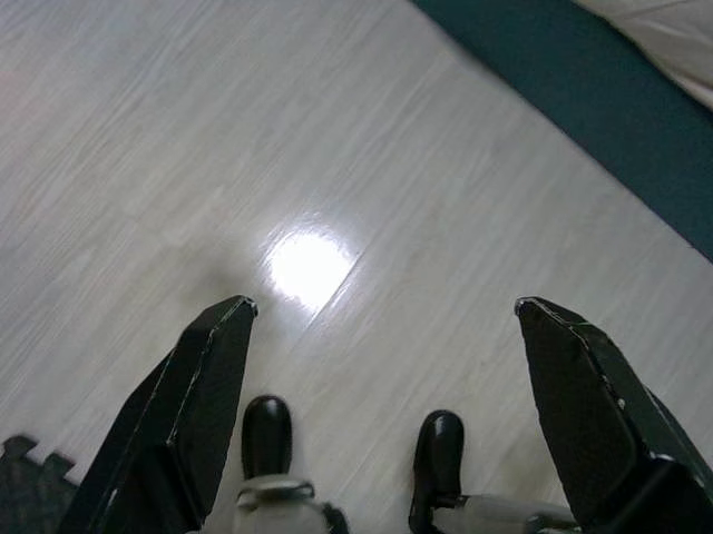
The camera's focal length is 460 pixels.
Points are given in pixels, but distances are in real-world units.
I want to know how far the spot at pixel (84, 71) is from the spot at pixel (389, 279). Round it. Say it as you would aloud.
fifty-three centimetres
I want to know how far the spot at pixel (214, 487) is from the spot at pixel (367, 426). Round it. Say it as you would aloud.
sixty-two centimetres
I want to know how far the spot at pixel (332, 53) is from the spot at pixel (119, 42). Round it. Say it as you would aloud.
thirty-one centimetres
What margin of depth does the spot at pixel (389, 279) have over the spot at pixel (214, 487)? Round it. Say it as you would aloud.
sixty-one centimetres
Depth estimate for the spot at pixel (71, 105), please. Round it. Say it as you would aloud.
sixty-three centimetres
